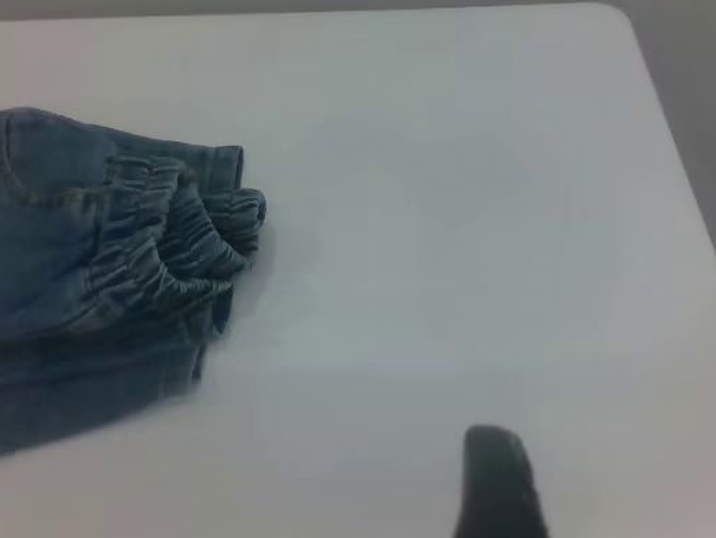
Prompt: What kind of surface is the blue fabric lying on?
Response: A plain, whitish tabletop.

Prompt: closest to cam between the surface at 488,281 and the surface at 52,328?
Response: The surface at 52,328.

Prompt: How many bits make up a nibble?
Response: Four bits.

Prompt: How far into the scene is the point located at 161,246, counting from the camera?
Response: Approximately 18.5 inches.

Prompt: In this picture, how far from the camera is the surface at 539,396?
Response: Approximately 19.4 inches.

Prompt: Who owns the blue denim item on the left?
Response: The photo can't tell me that.

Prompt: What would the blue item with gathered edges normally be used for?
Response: It looks like a piece of clothing, so it would normally be worn.

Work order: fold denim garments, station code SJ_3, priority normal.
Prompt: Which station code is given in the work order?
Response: The station code in the work order is SJ_3.

